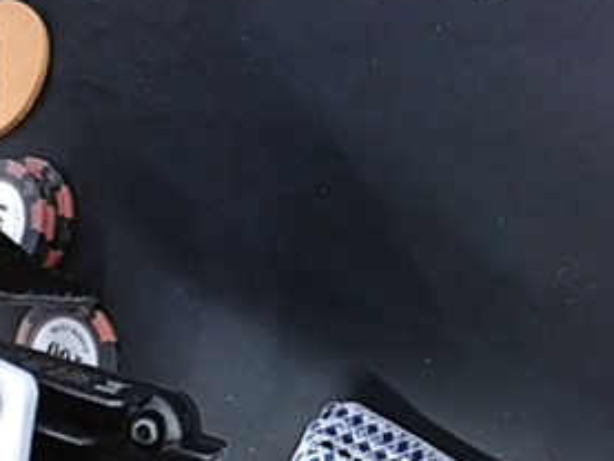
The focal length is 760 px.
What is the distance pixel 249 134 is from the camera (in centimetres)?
20.9

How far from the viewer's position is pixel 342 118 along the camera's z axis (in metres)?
0.201

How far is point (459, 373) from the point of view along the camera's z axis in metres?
0.181

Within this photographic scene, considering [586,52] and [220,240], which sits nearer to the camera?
[586,52]

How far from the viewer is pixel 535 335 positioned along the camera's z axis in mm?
176

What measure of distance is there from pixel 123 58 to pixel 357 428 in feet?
0.437

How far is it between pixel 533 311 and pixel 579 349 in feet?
0.048

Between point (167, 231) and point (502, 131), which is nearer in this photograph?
point (502, 131)

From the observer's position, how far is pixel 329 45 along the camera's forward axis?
0.673 ft

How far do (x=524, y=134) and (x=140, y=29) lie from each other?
4.78 inches

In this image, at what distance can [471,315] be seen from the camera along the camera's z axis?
7.18 inches

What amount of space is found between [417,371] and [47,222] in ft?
0.388

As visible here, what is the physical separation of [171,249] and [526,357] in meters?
0.101

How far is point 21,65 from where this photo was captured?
238 millimetres

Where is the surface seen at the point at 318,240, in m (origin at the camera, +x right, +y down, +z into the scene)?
(0.003, 0.003, 0.198)

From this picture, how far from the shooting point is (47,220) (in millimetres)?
221

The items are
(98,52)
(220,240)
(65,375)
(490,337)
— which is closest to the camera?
(65,375)

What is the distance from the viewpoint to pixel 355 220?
0.641 feet

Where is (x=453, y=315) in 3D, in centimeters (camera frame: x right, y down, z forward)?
(3.6, 2.1, 18.4)

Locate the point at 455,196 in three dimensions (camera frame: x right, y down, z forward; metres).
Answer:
(0.037, -0.009, 0.188)

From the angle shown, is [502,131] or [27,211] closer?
[502,131]

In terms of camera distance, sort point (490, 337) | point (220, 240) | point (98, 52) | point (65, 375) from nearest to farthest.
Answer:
point (65, 375), point (490, 337), point (220, 240), point (98, 52)

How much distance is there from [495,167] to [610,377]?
0.196ft
